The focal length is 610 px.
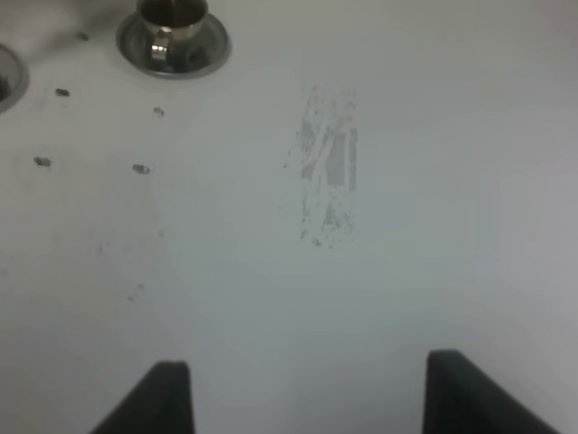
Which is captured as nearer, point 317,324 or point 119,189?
point 317,324

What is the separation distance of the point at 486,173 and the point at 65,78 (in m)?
0.367

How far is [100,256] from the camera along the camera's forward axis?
1.406 ft

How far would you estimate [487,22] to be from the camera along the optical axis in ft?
2.141

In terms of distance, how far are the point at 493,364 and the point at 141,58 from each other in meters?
0.383

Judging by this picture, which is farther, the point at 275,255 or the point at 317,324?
the point at 275,255

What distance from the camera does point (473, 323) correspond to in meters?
0.428

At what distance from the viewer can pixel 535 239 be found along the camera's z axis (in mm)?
480

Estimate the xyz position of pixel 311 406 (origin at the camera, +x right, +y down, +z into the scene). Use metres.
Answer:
(0.014, 0.117, 0.379)

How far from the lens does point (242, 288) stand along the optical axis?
0.426m

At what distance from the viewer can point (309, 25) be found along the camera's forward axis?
2.034ft

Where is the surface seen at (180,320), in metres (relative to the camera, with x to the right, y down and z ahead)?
(-0.072, 0.068, 0.406)

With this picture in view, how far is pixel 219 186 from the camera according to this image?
480 mm

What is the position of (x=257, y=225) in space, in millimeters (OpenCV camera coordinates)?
(-23, 6, 461)

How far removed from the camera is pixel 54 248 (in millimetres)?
428

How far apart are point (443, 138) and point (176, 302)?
0.904 feet

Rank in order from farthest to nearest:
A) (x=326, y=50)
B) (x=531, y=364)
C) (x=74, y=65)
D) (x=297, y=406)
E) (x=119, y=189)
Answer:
(x=326, y=50) → (x=74, y=65) → (x=119, y=189) → (x=531, y=364) → (x=297, y=406)

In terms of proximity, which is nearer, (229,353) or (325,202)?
(229,353)

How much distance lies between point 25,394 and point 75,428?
0.125 ft

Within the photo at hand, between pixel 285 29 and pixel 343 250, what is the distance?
0.265 meters

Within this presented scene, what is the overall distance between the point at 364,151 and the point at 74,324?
10.54 inches

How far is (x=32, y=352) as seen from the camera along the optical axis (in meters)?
0.381

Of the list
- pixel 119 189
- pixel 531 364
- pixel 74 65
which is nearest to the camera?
pixel 531 364
